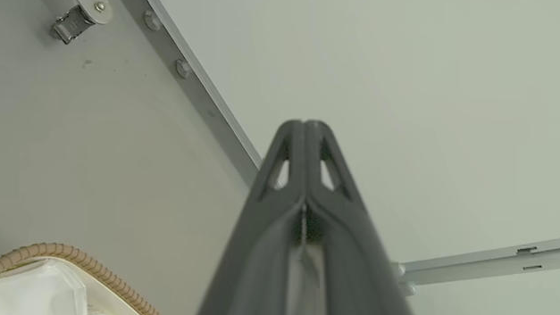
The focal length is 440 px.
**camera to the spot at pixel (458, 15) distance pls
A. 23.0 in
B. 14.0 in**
A. 23.0 in

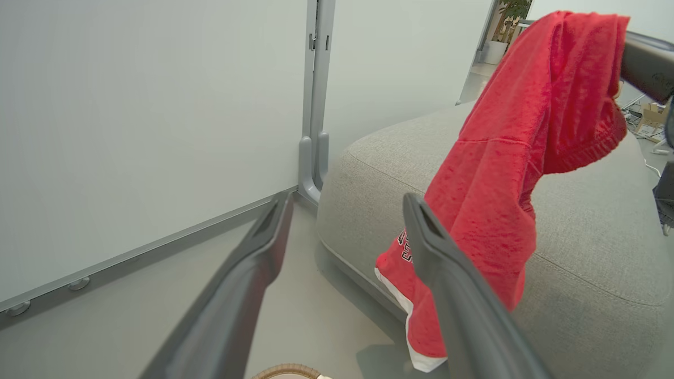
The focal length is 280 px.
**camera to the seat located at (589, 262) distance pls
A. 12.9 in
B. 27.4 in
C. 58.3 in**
A. 12.9 in

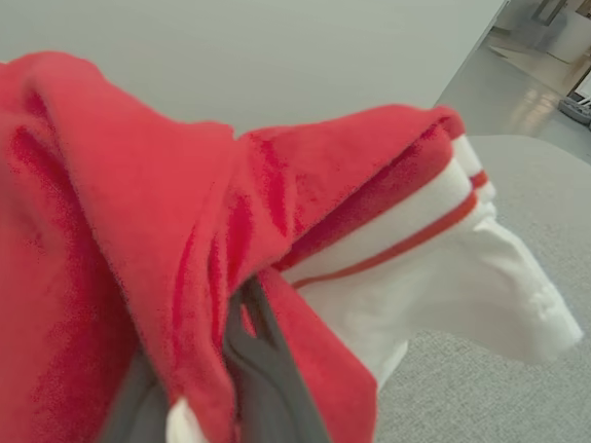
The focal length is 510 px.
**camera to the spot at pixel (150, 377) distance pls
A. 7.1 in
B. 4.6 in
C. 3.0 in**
C. 3.0 in

